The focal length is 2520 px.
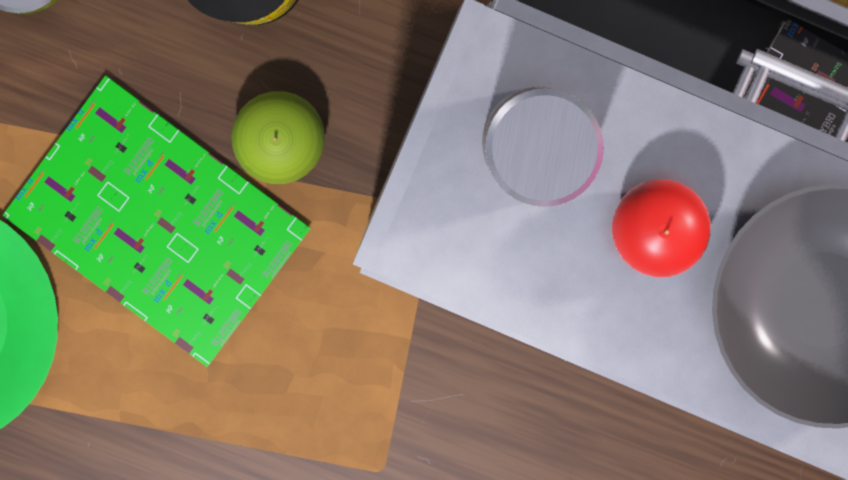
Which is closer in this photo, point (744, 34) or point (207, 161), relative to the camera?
point (744, 34)

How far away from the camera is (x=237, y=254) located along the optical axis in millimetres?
2101

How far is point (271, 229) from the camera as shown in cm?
209.9

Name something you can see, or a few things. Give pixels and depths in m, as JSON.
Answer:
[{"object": "can", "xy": [542, 146], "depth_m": 1.576}]

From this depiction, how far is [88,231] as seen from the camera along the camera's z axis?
209.9cm

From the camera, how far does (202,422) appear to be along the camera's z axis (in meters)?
2.121

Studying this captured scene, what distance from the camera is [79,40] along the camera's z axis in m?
2.098

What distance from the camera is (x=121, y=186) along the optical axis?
209.7cm

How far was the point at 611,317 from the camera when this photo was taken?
1694 mm

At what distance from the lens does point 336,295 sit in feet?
6.932

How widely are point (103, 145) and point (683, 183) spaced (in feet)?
1.970

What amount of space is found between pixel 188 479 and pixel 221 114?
0.309m

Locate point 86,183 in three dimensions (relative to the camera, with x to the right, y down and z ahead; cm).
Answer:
(-28.0, -4.7, 209.6)

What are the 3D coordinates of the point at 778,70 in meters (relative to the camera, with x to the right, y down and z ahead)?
(0.242, -0.116, 1.724)

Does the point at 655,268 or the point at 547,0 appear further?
the point at 547,0

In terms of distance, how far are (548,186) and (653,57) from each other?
372 mm

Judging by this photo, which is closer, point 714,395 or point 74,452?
point 714,395

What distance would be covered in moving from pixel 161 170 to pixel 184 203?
0.033m
